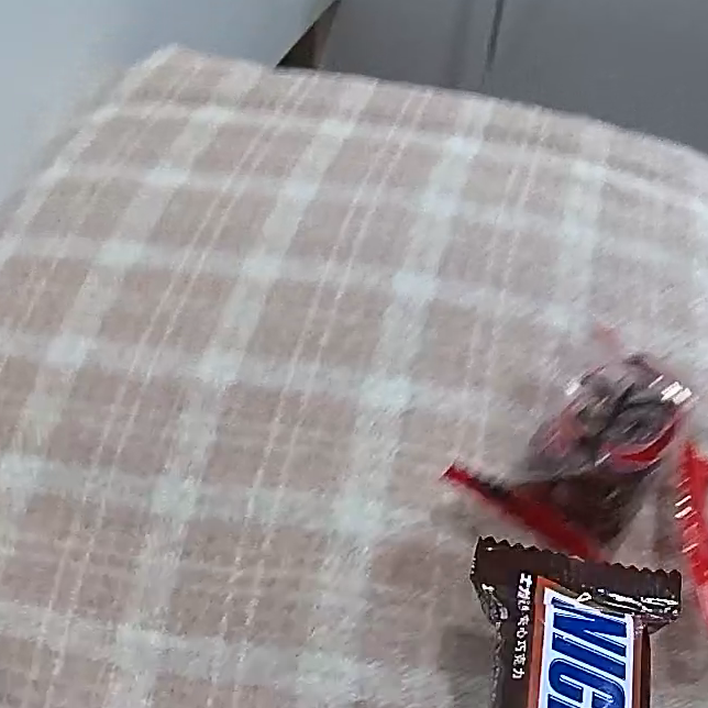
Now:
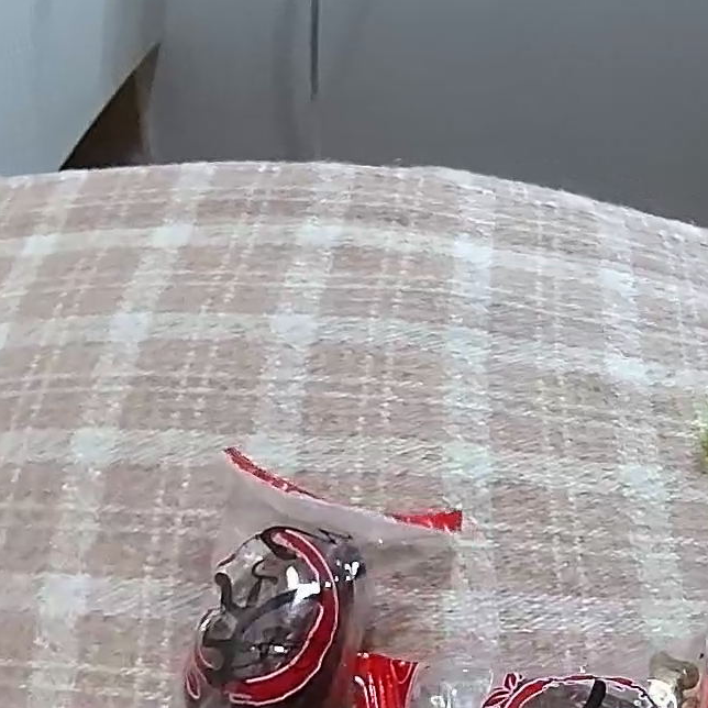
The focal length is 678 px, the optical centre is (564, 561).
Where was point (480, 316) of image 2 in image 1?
out of view
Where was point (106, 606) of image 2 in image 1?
[430, 402]
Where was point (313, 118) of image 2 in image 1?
[482, 85]
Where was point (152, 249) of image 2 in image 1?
[448, 152]
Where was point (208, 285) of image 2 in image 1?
[503, 188]
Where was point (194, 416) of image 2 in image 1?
[504, 280]
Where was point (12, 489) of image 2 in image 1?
[336, 303]
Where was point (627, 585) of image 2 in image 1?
out of view
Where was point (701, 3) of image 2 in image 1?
out of view
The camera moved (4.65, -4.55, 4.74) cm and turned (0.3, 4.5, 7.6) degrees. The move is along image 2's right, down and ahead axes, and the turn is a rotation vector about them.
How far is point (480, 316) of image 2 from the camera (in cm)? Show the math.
Same point in image 1: out of view, so can't triangulate
Estimated depth: about 18.4 cm
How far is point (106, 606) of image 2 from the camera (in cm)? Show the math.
Same point in image 1: (430, 402)
Lens distortion: too large to triangulate
Estimated depth: about 12.5 cm
